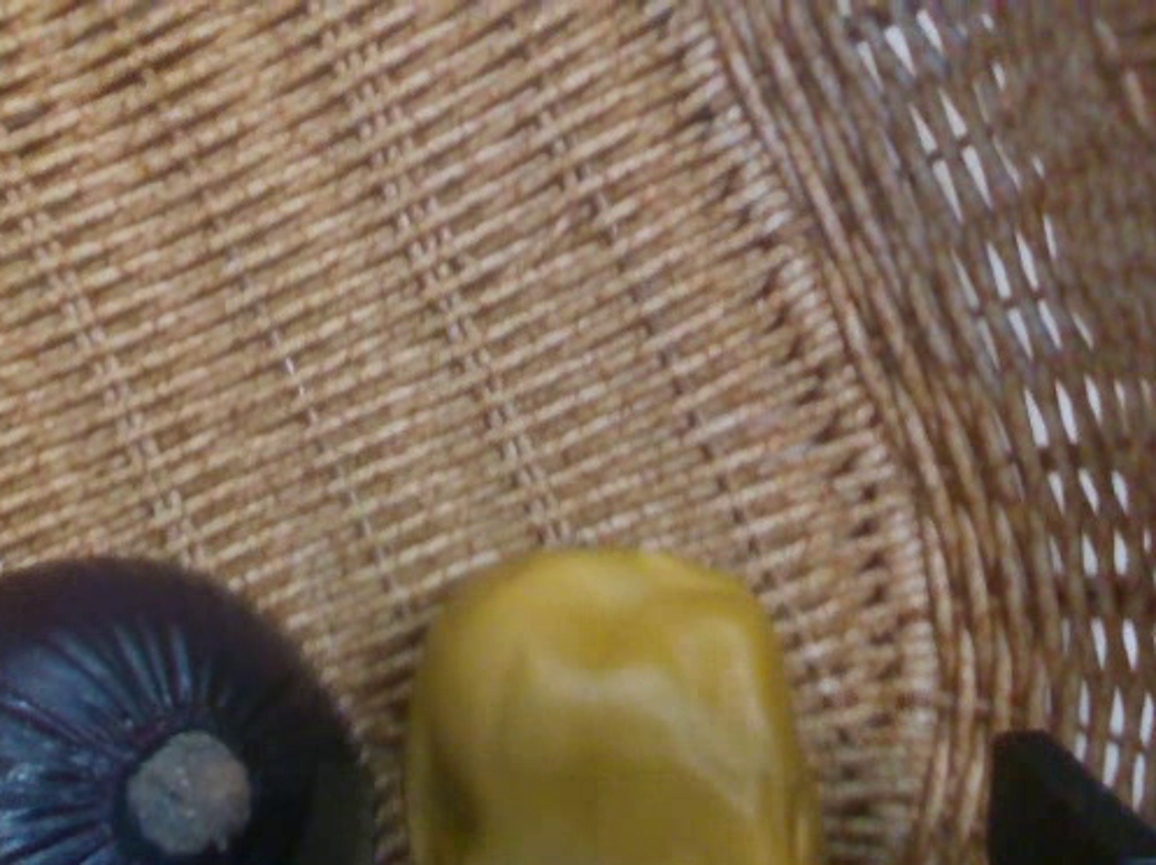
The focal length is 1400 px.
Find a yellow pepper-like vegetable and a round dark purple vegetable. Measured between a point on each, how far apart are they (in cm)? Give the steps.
Yellow pepper-like vegetable: at (624, 770), depth ≈ 19.7 cm
Round dark purple vegetable: at (15, 815), depth ≈ 16.9 cm
Gap across the image ≈ 7.7 cm
Depth gap = 19.7 - 16.9 = 2.8 cm
Straight-line distance = √(gap across the image² + depth gap²) = √(7.7² + 2.8²) = 8.2 cm
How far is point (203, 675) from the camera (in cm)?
18.1
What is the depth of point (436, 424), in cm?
22.9
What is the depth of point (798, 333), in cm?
21.8
